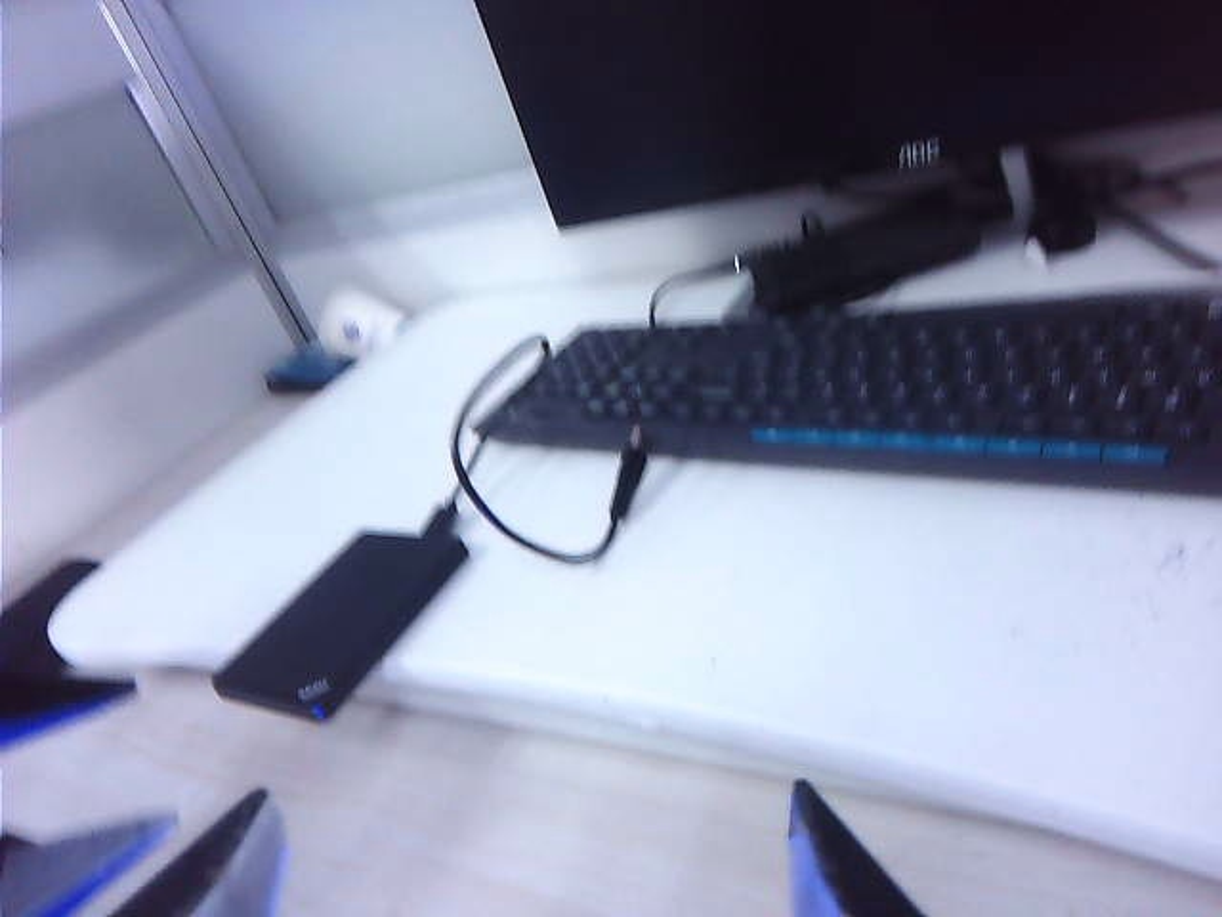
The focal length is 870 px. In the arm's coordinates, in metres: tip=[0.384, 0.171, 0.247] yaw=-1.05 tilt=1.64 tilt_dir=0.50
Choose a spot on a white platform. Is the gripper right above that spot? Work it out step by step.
White platform: pixel (986, 648)
Where the gripper would land: below the image
Gap right in the image ≈ 0.092 m
Gap up in the image ≈ 0.181 m
Image right, in the arm's axes = (cos(yaw), sin(yaw)) = (cos(-1.05), sin(-1.05)) = (0.498, -0.867)
Image up, in the arm's axes = (-sin(yaw), cos(yaw)) = (0.867, 0.498)
Move = gap right × image right + gap up × image up = 0.092 × (0.498, -0.867) + 0.181 × (0.867, 0.498) = (0.203, 0.010) m
Goal = tip + move = (0.384, 0.171) + (0.203, 0.010) = (0.587, 0.181) m
Distance to move = √(0.203² + 0.010²) = 0.203 m
Lined up (within 0.02 m)? 0.203 ≥ 0.02, so no
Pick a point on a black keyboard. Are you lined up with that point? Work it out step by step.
Black keyboard: pixel (1051, 390)
Where the gripper would land: below the image
Gap right in the image ≈ 0.164 m
Gap up in the image ≈ 0.297 m
Image right, in the arm's axes = (cos(yaw), sin(yaw)) = (cos(-1.05), sin(-1.05)) = (0.498, -0.867)
Image up, in the arm's axes = (-sin(yaw), cos(yaw)) = (0.867, 0.498)
Move = gap right × image right + gap up × image up = 0.164 × (0.498, -0.867) + 0.297 × (0.867, 0.498) = (0.339, 0.006) m
Goal = tip + move = (0.384, 0.171) + (0.339, 0.006) = (0.723, 0.177) m
Distance to move = √(0.339² + 0.006²) = 0.339 m
Lined up (within 0.02 m)? 0.339 ≥ 0.02, so no
